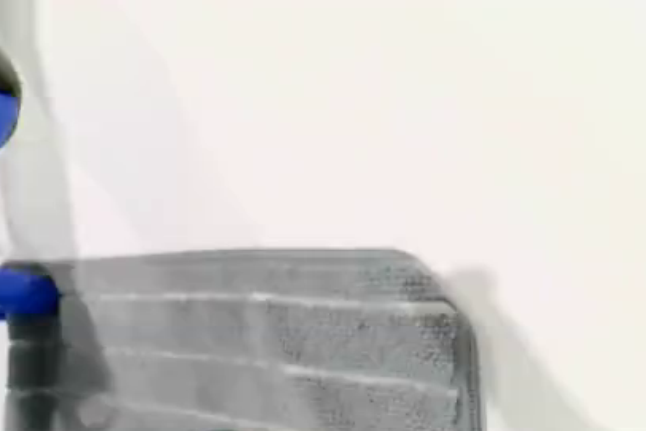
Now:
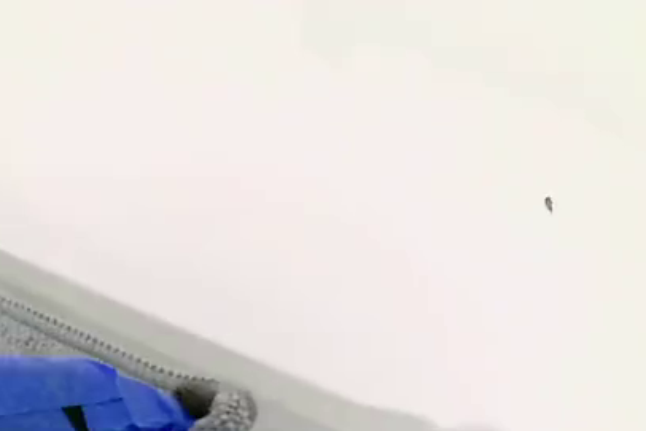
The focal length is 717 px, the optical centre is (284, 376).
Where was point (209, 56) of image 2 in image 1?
out of view
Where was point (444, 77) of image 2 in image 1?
out of view
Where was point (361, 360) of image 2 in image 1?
out of view
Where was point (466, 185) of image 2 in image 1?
out of view
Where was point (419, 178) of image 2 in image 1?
out of view
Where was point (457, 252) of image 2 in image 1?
out of view
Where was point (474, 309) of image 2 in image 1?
out of view
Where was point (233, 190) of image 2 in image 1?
out of view
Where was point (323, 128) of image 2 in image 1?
out of view
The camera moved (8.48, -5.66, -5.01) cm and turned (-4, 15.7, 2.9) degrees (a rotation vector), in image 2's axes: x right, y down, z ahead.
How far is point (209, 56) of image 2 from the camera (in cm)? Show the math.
In image 1: out of view, so can't triangulate
Depth ≈ 19.7 cm
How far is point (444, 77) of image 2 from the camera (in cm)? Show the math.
In image 1: out of view, so can't triangulate
Depth ≈ 16.8 cm
